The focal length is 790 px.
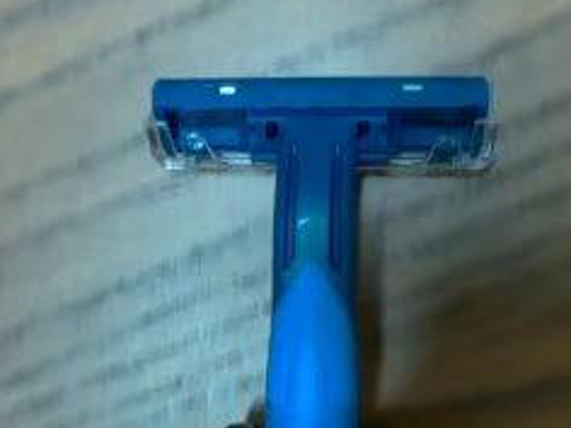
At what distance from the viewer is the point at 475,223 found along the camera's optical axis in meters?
0.100

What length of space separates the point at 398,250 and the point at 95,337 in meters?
0.041

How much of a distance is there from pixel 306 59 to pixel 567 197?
38 millimetres

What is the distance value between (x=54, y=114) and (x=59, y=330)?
0.029m

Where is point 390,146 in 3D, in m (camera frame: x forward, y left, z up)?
(0.097, -0.013, 0.008)

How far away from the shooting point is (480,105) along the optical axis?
91 millimetres

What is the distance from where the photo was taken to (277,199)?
3.73 inches

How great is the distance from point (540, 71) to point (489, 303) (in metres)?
0.031

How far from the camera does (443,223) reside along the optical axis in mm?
101

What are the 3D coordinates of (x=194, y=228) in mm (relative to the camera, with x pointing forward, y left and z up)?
(104, 12, -2)

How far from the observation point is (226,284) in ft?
0.339

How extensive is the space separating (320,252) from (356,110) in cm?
1.7

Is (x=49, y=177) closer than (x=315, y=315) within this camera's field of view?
No

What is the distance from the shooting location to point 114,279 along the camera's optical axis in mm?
105

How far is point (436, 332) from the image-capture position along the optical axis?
0.328 ft

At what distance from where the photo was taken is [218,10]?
10.5 cm

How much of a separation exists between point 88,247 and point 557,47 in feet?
0.220

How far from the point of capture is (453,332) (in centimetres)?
10.0

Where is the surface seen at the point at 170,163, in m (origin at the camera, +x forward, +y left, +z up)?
(0.104, 0.015, 0.007)

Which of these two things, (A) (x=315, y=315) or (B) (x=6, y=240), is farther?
(B) (x=6, y=240)
